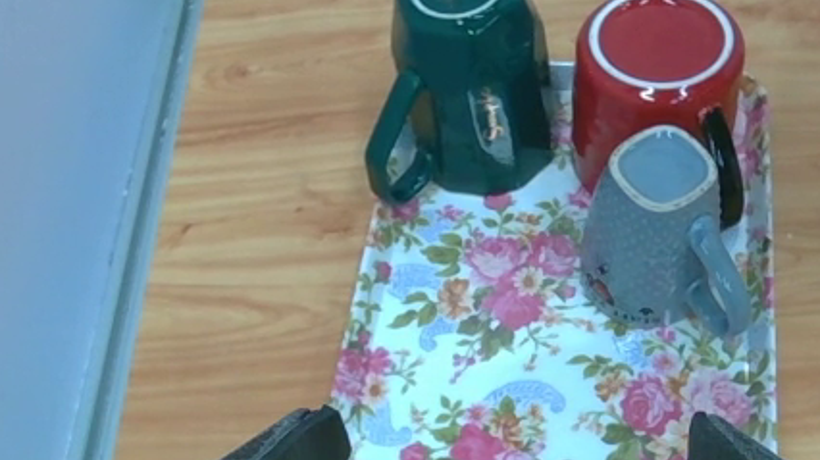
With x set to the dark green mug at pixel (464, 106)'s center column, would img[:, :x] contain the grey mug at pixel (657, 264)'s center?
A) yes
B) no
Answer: B
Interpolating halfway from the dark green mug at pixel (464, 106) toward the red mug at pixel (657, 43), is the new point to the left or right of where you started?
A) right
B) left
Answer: A
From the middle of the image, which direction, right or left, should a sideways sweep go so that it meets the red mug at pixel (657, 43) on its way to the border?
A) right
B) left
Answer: A
